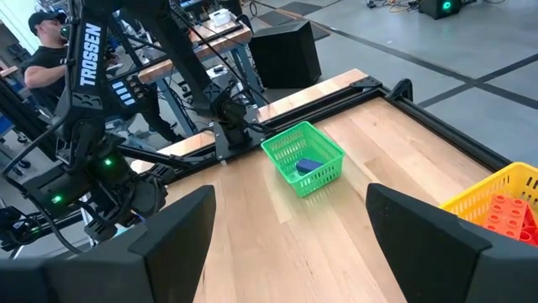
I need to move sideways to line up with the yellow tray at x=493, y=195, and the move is 11.2 in right.
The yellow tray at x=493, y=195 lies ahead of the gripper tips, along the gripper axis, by 8.3 in.
